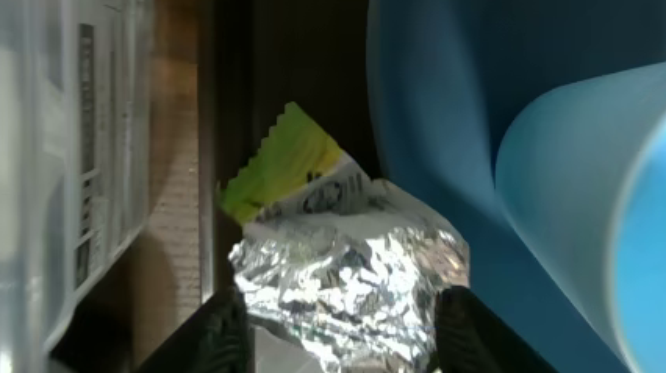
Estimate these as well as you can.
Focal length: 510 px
In the photo, does the light blue cup at x=626, y=177 appear to the left of the hand? Write 1 for yes and 0 for no.
Answer:
0
in gripper-cam coordinates, is the light blue cup at x=626, y=177 an up move or a down move?
Answer:
Up
Report the depth value at the light blue cup at x=626, y=177. Roughly is fine.
Answer:
Roughly 87 millimeters
